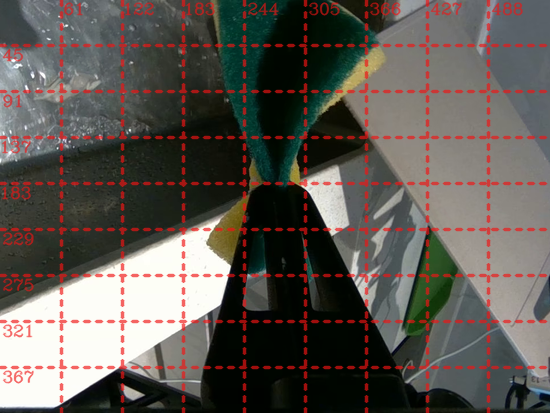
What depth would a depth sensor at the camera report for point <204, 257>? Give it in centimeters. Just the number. 32.7
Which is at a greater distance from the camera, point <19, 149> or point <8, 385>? point <19, 149>
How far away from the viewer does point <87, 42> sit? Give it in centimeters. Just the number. 38.7
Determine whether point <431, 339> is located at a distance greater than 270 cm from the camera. no
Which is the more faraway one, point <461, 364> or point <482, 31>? point <461, 364>
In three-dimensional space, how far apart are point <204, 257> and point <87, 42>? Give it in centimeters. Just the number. 26.8
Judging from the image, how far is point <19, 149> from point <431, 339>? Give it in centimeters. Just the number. 118.9
